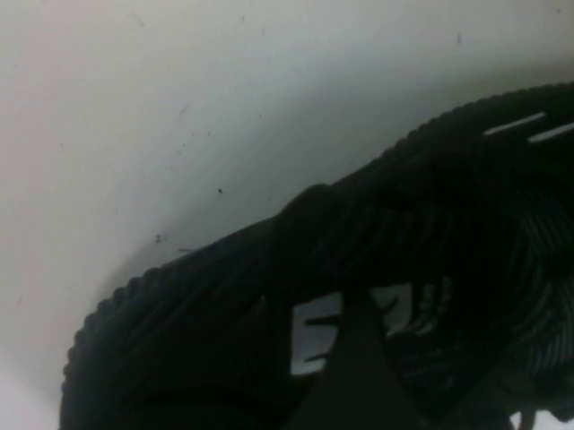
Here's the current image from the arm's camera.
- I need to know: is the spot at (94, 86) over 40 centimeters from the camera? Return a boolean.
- false
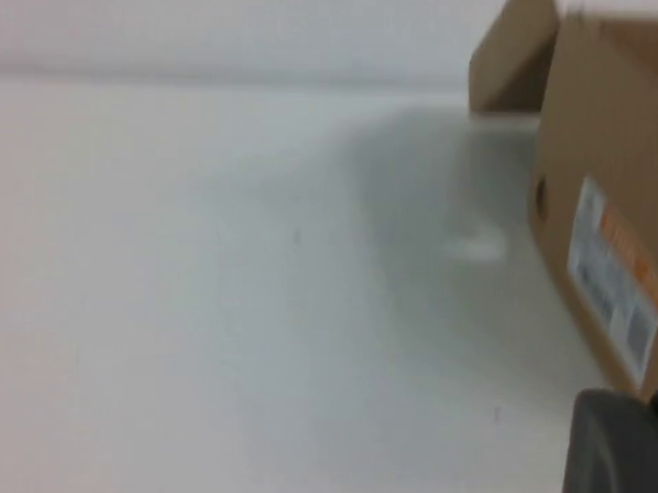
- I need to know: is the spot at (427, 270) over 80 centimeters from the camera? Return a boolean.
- false
